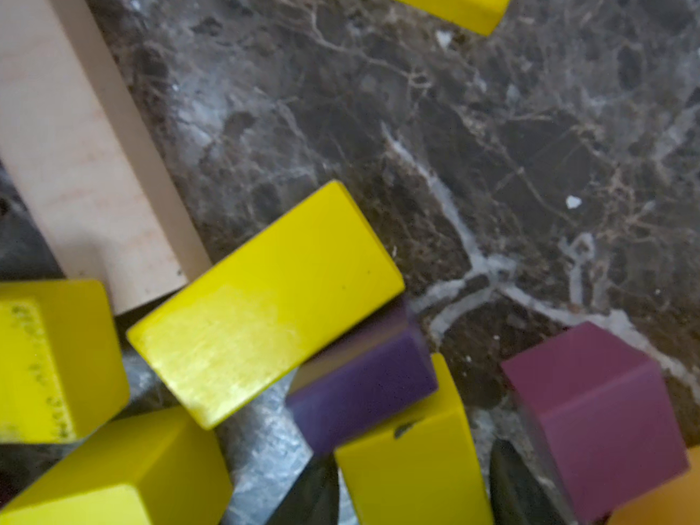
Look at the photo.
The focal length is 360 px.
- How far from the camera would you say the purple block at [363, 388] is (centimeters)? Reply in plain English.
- Close to 7.6 centimetres.
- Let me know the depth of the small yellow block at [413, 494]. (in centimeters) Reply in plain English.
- It's 7.8 centimetres away.
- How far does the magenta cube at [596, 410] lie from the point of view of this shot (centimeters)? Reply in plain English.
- Roughly 7.4 centimetres.
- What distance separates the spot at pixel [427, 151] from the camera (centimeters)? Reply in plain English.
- Estimated at 9.6 centimetres.
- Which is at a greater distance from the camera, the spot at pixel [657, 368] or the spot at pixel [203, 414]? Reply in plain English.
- the spot at pixel [203, 414]
